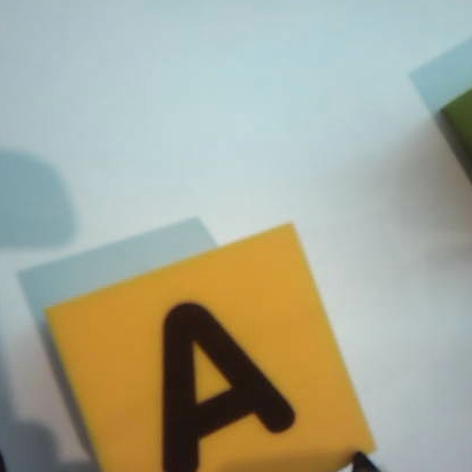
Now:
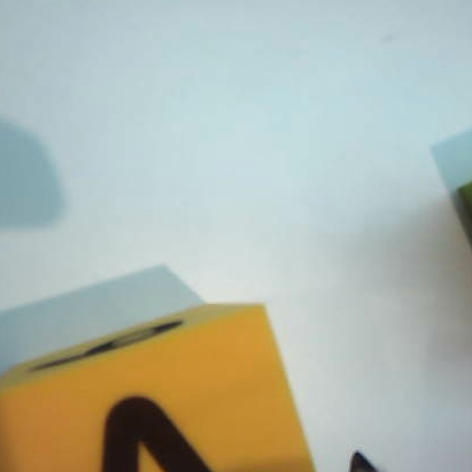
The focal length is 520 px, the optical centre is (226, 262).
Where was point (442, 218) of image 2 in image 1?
[429, 139]
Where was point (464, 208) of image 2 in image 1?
[448, 126]
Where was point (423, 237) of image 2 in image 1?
[414, 160]
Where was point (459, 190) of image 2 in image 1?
[442, 110]
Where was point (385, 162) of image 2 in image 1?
[370, 95]
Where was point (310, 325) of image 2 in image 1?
[321, 253]
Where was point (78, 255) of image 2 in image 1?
[104, 215]
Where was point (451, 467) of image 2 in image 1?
[469, 366]
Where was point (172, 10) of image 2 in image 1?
out of view
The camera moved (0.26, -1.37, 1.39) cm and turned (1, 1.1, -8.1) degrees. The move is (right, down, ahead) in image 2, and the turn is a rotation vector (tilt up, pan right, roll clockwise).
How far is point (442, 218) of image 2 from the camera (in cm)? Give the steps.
In image 1: (429, 139)
Lens distortion: small
Without the rotation = (429, 139) rotated by (-1, -1.1, 8.1) degrees = (431, 178)
Disparity in y = 178 - 218 = -40 px
Pixels from centre = 178 - 262 = -84 px
Depth = (focal length * move down - pixels from centre * move ahead) / disparity = (520 * (-1.37) - (-84) * 1.39) / (-40) = (-712.4 - (-116.76)) / (-40) = -595.64 / (-40) = 14.9 cm
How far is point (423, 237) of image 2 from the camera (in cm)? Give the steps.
In image 1: (414, 160)
Lens distortion: small
Without the rotation = (414, 160) rotated by (-1, -1.1, 8.1) degrees = (414, 197)
Disparity in y = 197 - 237 = -40 px
Pixels from centre = 197 - 262 = -65 px
Depth = (focal length * move down - pixels from centre * move ahead) / disparity = (520 * (-1.37) - (-65) * 1.39) / (-40) = (-712.4 - (-90.35)) / (-40) = -622.05 / (-40) = 15.6 cm
